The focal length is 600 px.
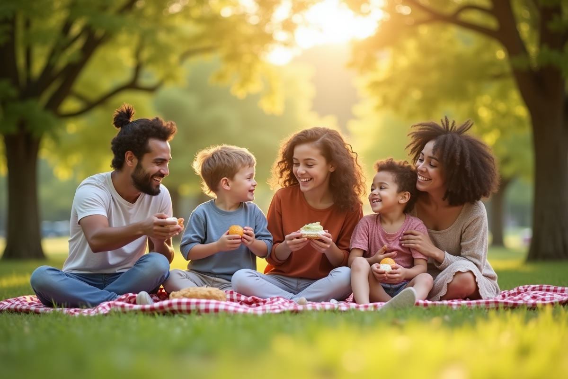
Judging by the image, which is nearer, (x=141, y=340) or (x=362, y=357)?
(x=362, y=357)

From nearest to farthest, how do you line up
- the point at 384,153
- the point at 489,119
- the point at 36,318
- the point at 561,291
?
the point at 36,318 < the point at 561,291 < the point at 489,119 < the point at 384,153

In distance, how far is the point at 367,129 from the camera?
32.0 m

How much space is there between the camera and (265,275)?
5.66 m

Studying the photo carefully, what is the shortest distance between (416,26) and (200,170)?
8634mm

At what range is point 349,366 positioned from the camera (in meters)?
2.30

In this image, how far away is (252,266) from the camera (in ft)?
18.9

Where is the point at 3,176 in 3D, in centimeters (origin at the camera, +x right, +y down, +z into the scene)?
(-2061, -92, 4425)

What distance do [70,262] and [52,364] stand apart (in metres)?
3.22

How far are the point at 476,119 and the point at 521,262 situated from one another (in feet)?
13.9

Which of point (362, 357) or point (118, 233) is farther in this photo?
point (118, 233)

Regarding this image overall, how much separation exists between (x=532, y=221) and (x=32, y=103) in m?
11.5

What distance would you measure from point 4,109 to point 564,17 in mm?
12259

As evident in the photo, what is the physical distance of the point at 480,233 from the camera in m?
5.45

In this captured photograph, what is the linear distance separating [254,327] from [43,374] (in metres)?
1.27

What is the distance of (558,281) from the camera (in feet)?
24.2

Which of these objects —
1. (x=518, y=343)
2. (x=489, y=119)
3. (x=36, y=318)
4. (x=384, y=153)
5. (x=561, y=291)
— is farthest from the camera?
(x=384, y=153)

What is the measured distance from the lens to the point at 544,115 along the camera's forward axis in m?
13.1

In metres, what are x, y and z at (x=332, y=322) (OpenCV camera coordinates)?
(0.29, 0.78, 3.52)

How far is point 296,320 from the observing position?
370 centimetres

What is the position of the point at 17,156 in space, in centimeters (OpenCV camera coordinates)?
(-673, -84, 1520)

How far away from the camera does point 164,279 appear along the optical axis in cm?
534
